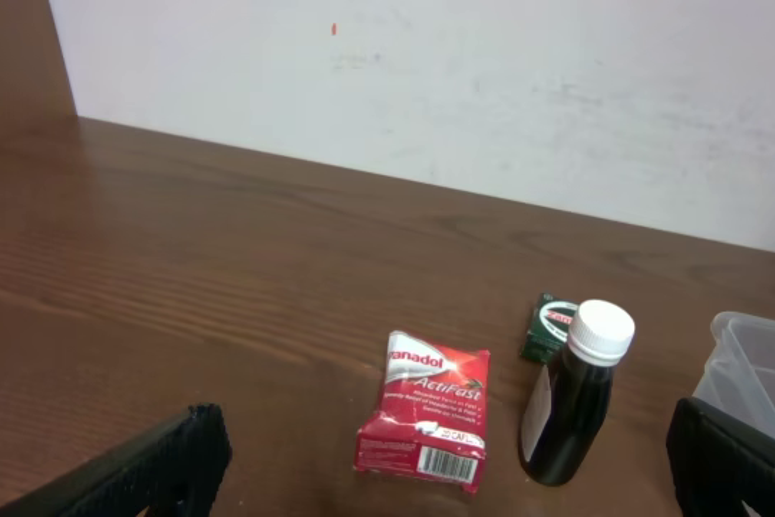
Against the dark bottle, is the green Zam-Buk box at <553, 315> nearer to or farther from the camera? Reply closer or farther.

Farther

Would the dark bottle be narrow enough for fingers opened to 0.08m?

Yes

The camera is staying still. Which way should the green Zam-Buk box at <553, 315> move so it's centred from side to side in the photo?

Left

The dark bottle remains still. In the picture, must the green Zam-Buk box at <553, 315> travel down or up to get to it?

Down

